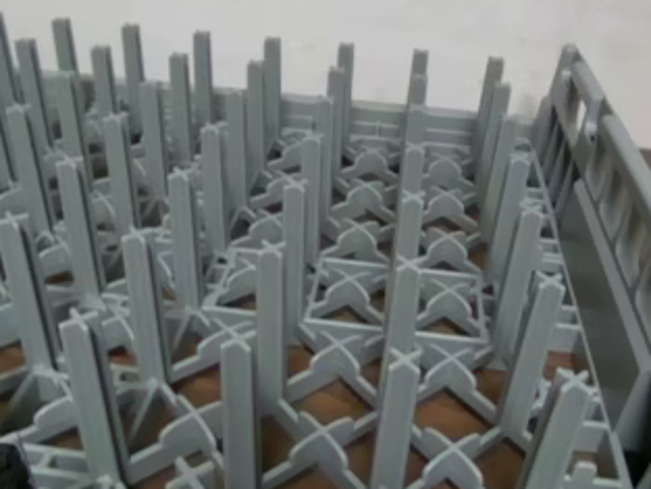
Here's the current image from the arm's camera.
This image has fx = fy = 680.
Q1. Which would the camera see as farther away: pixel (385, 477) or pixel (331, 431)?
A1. pixel (331, 431)

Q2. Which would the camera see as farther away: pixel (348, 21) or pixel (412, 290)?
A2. pixel (348, 21)

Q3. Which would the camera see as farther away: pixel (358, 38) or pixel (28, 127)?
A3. pixel (358, 38)

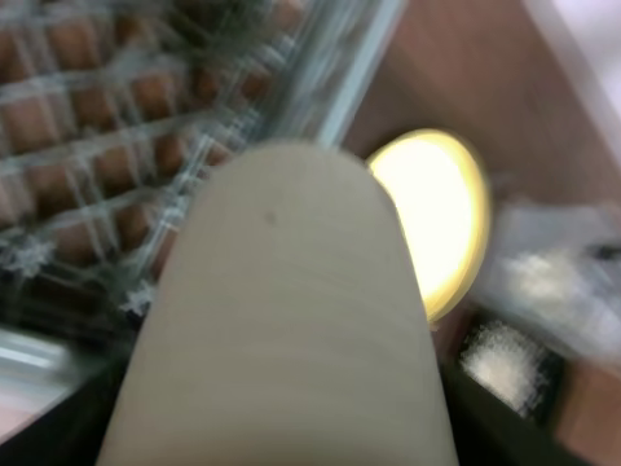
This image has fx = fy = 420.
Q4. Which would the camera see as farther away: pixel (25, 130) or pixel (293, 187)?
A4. pixel (25, 130)

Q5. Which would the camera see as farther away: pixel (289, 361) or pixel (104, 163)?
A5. pixel (104, 163)

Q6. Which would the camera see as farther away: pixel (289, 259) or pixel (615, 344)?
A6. pixel (615, 344)

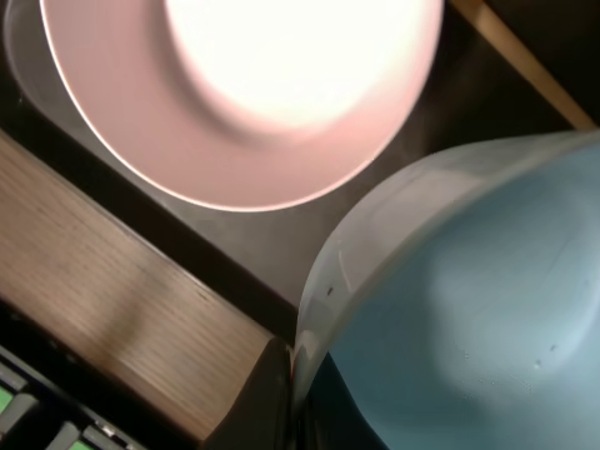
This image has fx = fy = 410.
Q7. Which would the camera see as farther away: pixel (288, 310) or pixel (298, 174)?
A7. pixel (288, 310)

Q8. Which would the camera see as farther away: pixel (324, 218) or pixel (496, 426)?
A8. pixel (324, 218)

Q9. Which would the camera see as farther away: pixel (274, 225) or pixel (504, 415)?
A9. pixel (274, 225)

